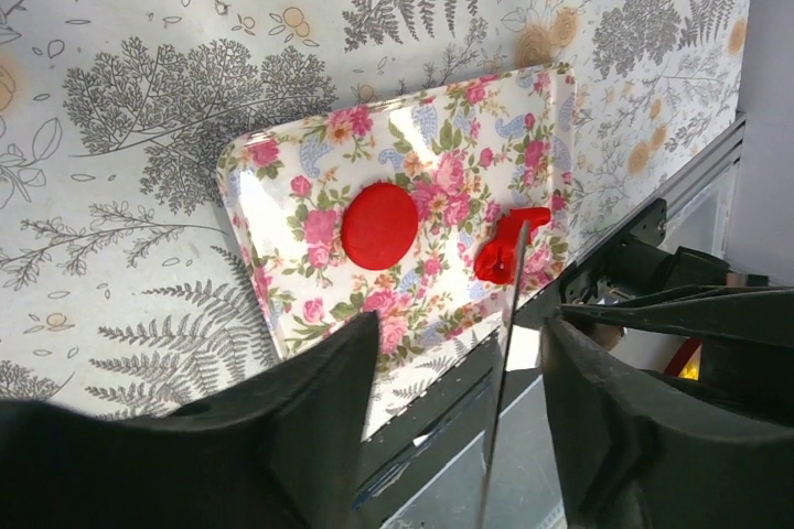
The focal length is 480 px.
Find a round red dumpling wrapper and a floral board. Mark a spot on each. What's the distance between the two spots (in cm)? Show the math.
Round red dumpling wrapper: at (379, 217), depth ≈ 33.7 cm
Floral board: at (468, 142), depth ≈ 36.9 cm
Offset across the image ≈ 8.8 cm
Depth offset = 36.9 − 33.7 = 3.2 cm
Total distance = √(offset across the image² + depth offset²) = √(8.8² + 3.2²) = 9.4 cm
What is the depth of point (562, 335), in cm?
12.5
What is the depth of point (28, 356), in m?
0.241
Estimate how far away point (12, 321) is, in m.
0.232
